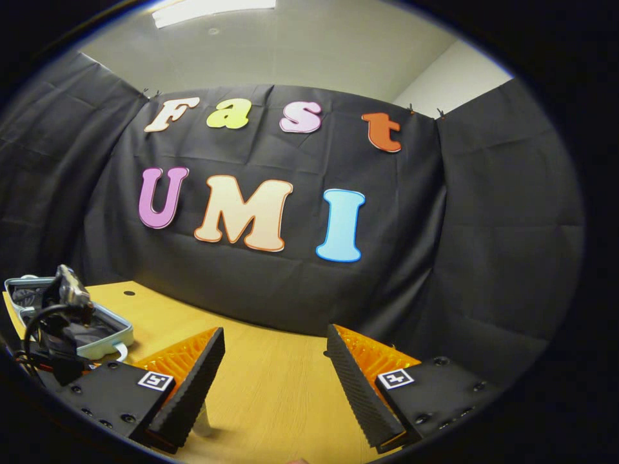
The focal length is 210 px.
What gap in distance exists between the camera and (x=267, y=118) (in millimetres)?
825

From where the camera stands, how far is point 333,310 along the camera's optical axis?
739mm

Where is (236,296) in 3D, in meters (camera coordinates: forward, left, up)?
(0.722, 0.275, -0.281)

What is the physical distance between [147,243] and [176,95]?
3.515 feet

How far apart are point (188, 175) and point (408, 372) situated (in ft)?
3.107

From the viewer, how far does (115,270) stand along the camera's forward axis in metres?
0.672

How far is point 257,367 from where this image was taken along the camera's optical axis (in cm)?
43.1

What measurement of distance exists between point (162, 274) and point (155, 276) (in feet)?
0.147

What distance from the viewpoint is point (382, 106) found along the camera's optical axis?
87.5 cm

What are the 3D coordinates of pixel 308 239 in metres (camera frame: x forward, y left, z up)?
(0.773, 0.003, -0.031)

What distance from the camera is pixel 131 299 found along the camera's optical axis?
21.28 inches

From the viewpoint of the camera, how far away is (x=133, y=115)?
2.410 ft

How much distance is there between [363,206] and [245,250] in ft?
1.650

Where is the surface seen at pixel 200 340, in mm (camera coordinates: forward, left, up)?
(111, 74, -87)

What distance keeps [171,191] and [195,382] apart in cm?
87.9

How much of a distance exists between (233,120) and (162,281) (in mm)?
905

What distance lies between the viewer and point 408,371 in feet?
0.230

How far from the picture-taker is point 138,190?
2.311ft
